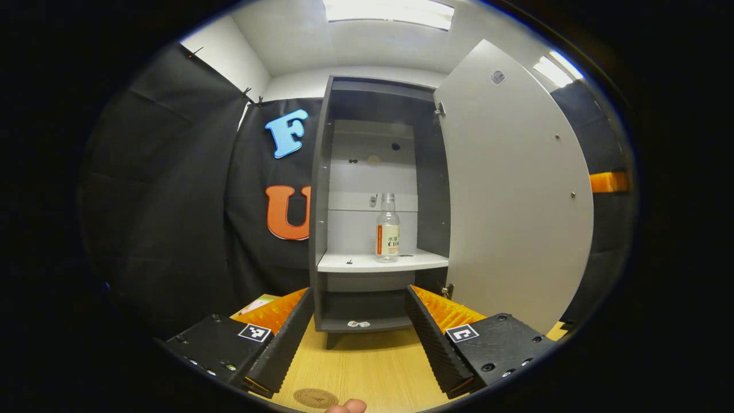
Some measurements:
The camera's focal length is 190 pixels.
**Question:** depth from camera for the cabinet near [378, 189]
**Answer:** ~27.5 inches

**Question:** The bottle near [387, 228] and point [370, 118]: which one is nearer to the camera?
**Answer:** the bottle near [387, 228]

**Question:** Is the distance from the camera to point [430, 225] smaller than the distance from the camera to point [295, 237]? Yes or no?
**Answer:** yes

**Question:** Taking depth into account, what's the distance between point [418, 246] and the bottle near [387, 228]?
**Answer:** ~11.6 inches

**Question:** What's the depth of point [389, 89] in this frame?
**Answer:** ~18.9 inches

